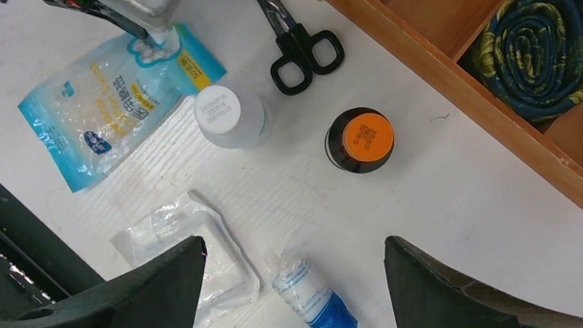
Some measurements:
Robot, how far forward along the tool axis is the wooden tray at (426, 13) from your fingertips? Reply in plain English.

To be level with the wooden tray, the gripper must still advance 228 millimeters.

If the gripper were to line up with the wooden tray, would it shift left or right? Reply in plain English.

In this image, the wooden tray sits on the gripper's right.

